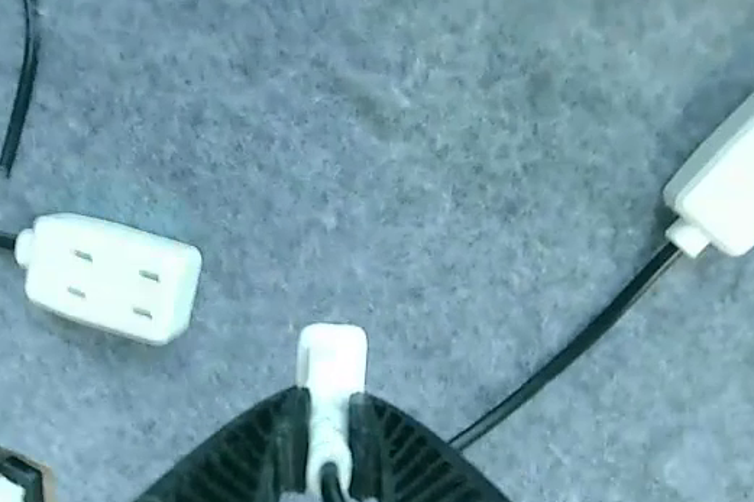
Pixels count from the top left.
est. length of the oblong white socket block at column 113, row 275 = 6 cm
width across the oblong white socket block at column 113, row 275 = 3 cm
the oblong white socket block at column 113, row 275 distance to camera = 20 cm
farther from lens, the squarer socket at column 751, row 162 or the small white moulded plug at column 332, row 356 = the squarer socket
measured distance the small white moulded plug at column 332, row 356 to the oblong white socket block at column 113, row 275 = 10 cm
